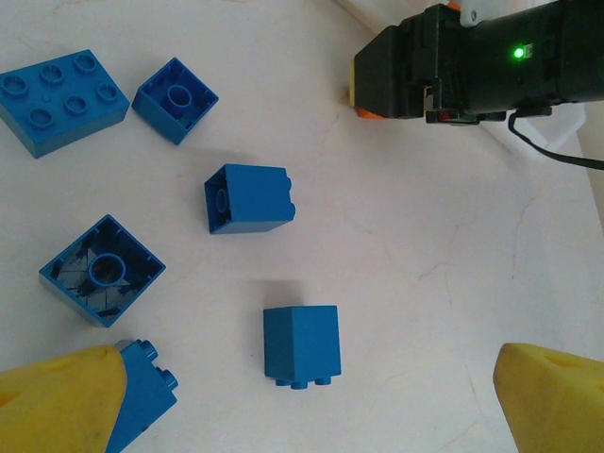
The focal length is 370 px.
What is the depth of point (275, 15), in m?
0.28
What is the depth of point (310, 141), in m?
0.28
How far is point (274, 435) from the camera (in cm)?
20.8
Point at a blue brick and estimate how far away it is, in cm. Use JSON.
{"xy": [58, 101], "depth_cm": 16.6}
